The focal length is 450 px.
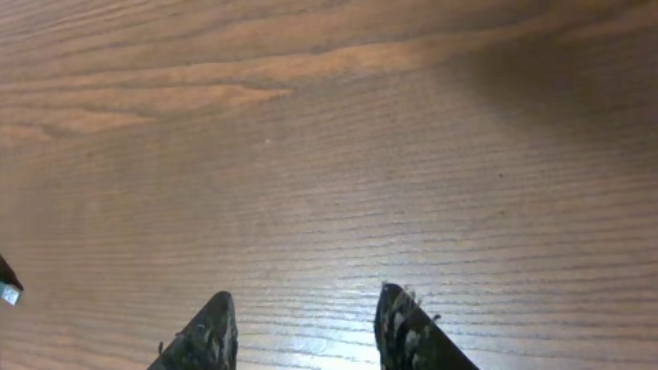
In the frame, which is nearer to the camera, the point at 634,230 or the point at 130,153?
the point at 634,230

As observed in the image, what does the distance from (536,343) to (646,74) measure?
0.134m

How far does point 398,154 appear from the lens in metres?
0.243

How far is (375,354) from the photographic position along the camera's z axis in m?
0.078

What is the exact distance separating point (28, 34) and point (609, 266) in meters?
0.420

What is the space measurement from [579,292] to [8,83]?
1.376 ft

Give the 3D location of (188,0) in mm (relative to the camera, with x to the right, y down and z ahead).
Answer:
(-95, -124, 287)

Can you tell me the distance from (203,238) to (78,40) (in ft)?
0.602

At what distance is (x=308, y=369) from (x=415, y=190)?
119mm

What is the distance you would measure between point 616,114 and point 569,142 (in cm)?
2.3

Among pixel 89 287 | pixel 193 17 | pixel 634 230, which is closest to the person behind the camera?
pixel 634 230

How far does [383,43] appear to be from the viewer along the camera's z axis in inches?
9.71

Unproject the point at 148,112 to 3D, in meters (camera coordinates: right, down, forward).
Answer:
(-0.124, -0.050, 0.295)

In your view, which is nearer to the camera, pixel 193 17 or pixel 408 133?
pixel 408 133

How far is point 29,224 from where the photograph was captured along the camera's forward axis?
329 mm

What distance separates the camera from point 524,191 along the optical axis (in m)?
0.224

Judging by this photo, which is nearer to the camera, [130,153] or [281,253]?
[281,253]

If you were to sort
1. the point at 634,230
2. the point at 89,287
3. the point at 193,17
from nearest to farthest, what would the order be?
the point at 634,230, the point at 193,17, the point at 89,287

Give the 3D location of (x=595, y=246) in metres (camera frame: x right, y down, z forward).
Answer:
(0.123, 0.028, 0.215)

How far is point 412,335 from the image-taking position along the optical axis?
0.075 meters

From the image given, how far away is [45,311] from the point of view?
322 millimetres

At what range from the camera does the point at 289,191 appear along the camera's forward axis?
0.262 meters

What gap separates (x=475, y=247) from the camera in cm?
23.1
